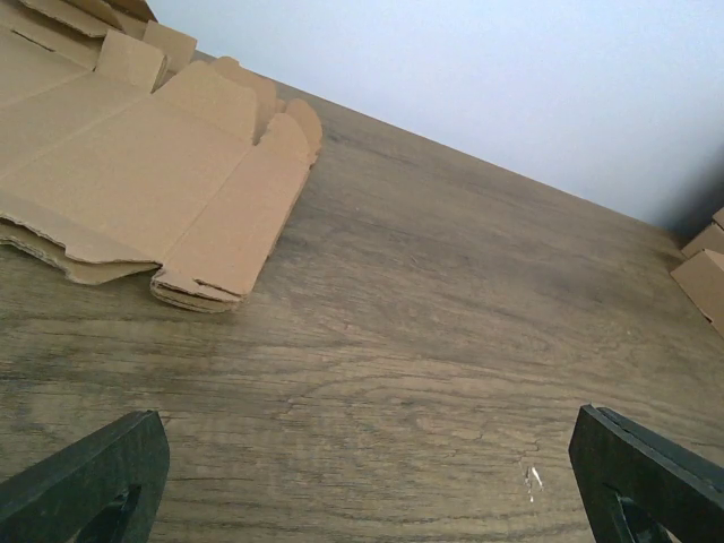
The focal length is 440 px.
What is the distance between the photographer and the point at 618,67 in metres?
0.571

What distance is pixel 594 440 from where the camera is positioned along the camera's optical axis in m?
0.086

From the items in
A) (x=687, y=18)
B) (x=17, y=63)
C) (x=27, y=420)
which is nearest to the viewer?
(x=27, y=420)

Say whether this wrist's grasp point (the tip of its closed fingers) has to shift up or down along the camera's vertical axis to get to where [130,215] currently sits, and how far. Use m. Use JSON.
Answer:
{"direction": "up", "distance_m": 0.069}

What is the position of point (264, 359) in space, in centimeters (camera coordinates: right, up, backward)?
(-5.9, -4.8, -25.3)

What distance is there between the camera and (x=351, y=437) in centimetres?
24.2

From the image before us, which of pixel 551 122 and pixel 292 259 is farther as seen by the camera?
pixel 551 122

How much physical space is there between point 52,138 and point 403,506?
29.5 cm

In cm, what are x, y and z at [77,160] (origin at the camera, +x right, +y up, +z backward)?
(-17.4, 6.9, -26.4)

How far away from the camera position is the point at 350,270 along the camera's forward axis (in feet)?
1.110

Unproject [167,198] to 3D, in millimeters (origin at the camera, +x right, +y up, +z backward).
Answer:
(-126, 49, -279)

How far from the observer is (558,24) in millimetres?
526

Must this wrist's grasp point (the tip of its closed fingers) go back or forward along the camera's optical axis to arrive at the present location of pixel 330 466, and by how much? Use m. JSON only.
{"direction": "forward", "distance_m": 0.131}

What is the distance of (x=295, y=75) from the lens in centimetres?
53.8

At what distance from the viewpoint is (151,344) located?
0.231 metres

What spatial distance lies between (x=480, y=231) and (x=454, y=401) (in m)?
0.230

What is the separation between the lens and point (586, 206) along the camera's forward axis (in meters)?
0.668

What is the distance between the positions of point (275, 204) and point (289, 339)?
0.357ft

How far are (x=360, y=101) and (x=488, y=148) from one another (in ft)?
0.660

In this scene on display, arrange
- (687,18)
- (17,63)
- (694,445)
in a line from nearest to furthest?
(17,63) → (694,445) → (687,18)

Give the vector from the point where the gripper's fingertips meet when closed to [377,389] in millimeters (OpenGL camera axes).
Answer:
(6, -35, -177)

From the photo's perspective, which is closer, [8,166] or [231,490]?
[231,490]

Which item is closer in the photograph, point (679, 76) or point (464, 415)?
point (464, 415)

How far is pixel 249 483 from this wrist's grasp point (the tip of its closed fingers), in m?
0.137

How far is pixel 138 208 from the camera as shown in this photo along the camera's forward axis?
0.841 ft

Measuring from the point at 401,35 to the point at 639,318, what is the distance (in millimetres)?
422

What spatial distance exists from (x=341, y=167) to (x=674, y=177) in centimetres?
59.6
